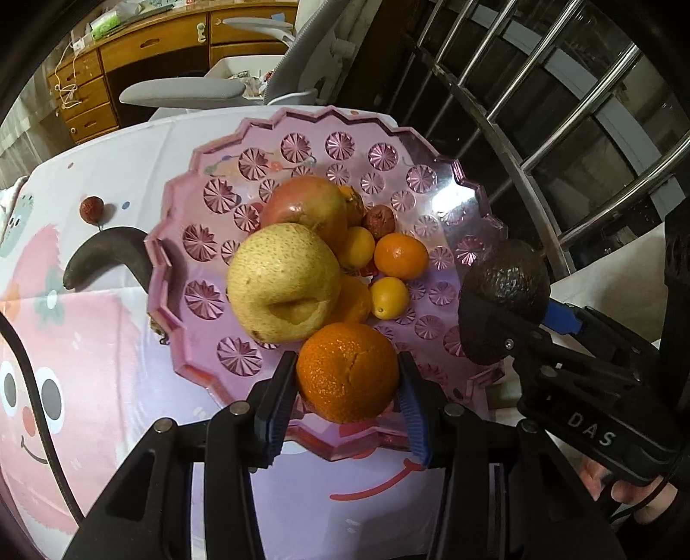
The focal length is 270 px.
larger camera distance the point at x=357, y=340 or the point at x=422, y=134: point at x=422, y=134
estimated depth of the point at x=542, y=157 (centimeters): 24.3
the point at x=196, y=124 depth (centimeters): 25.3
